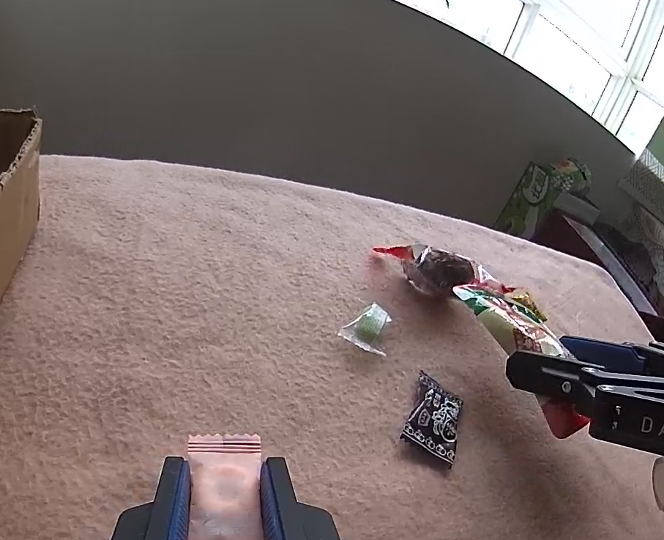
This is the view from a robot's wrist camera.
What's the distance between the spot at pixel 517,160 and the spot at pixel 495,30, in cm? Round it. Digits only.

95

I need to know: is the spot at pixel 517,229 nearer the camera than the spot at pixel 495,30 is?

Yes

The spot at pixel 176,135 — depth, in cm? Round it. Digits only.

70

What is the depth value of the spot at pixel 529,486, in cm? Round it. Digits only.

19

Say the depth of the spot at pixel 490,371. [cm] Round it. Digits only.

26

